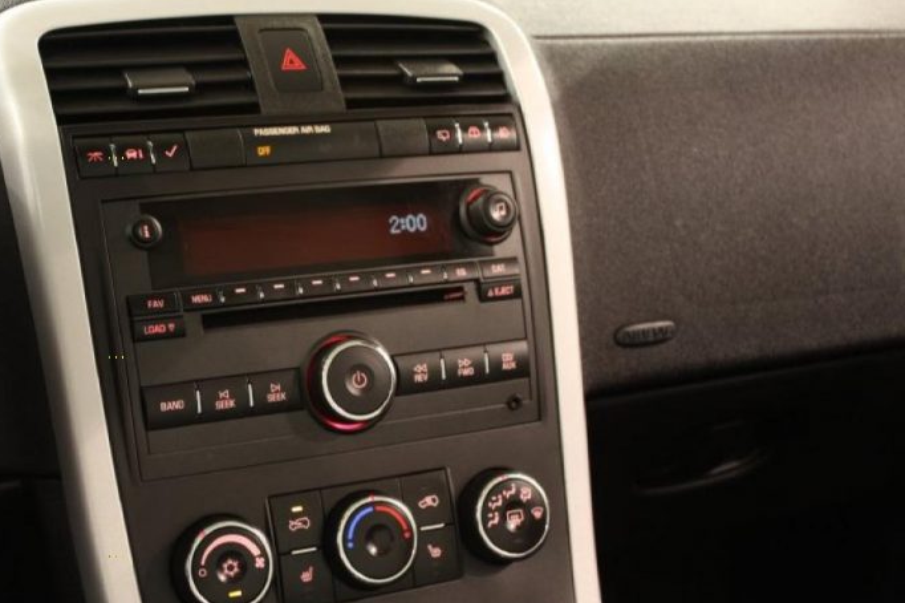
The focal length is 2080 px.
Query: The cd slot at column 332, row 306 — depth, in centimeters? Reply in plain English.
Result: Maybe 100.3 centimeters.
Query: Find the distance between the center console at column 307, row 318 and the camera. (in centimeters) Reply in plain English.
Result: Its depth is about 99.8 centimeters.
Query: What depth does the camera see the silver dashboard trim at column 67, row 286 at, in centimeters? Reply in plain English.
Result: Around 96.0 centimeters.
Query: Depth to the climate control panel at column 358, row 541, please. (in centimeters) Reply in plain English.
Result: Roughly 99.8 centimeters.
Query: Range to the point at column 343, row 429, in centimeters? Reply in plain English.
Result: Its depth is about 99.8 centimeters.
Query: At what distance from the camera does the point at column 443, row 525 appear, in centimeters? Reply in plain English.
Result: 102.3 centimeters from the camera.
